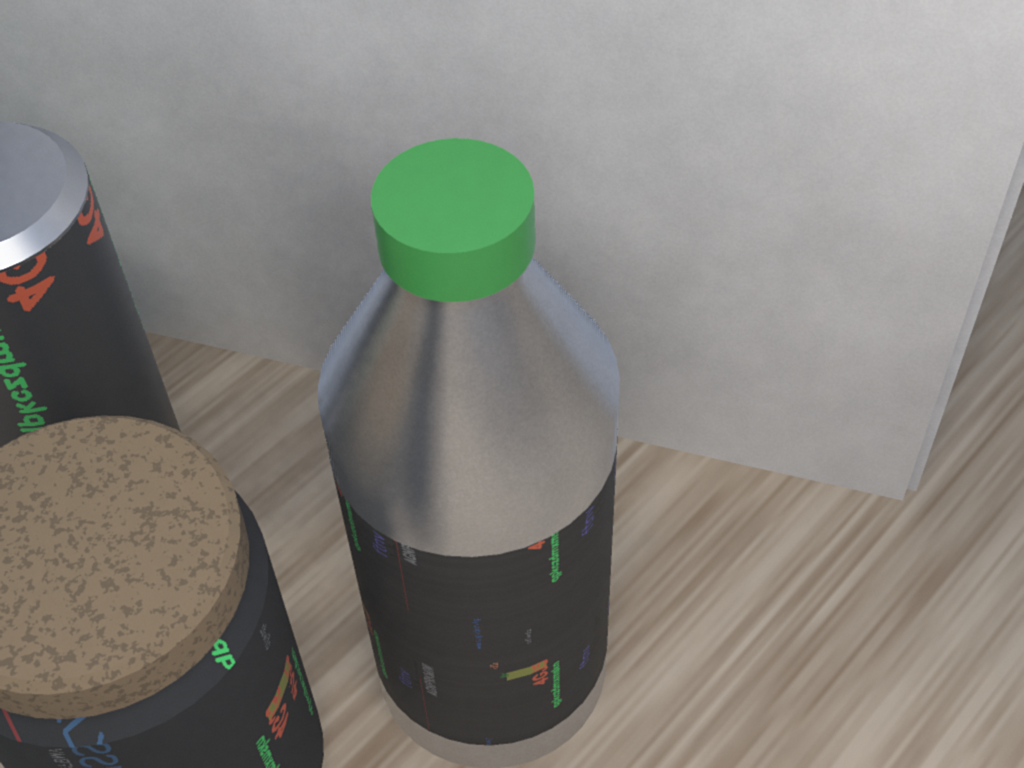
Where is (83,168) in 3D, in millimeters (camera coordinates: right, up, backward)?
(-104, 52, -344)

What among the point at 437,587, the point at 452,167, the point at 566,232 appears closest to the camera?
the point at 452,167

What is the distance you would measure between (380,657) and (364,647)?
0.143 feet

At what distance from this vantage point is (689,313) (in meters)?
0.396

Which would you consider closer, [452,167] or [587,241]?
[452,167]

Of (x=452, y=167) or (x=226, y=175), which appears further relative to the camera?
(x=226, y=175)

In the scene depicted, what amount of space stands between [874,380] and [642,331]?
0.066 m

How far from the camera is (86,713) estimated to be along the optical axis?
0.282m

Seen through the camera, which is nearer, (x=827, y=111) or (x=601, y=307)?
(x=827, y=111)

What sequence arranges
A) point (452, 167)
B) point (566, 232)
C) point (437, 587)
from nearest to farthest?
point (452, 167) → point (437, 587) → point (566, 232)

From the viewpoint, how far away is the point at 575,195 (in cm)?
37.3

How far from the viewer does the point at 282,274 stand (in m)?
0.437

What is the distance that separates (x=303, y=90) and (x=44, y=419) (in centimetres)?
10.9

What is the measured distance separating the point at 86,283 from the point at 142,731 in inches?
4.54

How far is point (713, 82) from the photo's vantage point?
33.1cm

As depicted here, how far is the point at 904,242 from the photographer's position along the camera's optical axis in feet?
1.155

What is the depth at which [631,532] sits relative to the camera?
42.8 cm

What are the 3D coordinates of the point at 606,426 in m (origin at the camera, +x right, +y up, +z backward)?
(0.020, -0.009, -0.294)

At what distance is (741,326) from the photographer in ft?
1.291

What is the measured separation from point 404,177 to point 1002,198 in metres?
0.152

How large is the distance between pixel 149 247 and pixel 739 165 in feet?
0.644

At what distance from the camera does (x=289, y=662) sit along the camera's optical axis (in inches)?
13.13

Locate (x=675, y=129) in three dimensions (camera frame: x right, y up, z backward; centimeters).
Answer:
(4.0, 6.2, -34.6)
